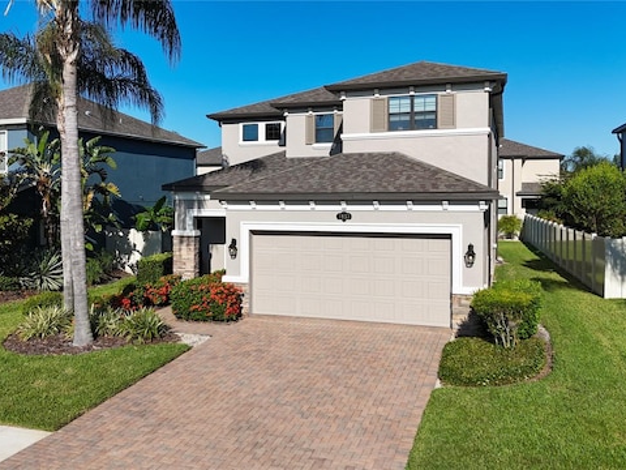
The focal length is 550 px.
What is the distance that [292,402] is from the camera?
8536 mm

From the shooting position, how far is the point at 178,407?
8.26 metres

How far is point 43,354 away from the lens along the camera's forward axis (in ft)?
34.6

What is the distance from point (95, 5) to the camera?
11812mm

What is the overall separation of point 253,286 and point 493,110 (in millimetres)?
10995

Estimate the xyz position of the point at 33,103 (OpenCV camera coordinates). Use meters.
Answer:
(-8.15, -3.82, 15.54)

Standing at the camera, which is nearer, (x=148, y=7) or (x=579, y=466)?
(x=579, y=466)

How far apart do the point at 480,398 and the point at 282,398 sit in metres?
3.02

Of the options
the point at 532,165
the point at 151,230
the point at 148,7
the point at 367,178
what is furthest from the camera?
the point at 532,165

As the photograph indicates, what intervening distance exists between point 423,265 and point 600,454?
22.9ft

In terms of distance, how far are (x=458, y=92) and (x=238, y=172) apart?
25.0 feet

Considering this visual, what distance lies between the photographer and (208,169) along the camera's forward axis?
39.4 meters

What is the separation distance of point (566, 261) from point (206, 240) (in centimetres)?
1389

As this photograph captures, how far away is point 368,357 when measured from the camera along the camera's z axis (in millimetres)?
10901

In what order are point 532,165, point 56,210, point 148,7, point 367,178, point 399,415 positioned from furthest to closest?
point 532,165
point 56,210
point 367,178
point 148,7
point 399,415

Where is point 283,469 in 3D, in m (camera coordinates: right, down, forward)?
(-0.35, 2.76, 6.48)

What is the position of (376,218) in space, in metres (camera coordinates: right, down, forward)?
(1.54, -0.40, 13.57)

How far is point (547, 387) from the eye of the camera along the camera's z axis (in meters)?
8.86

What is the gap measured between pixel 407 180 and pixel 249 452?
8786mm

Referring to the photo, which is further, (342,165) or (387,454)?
(342,165)

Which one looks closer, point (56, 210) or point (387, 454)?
point (387, 454)

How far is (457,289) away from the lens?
1301 cm

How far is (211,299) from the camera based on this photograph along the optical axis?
45.3 feet
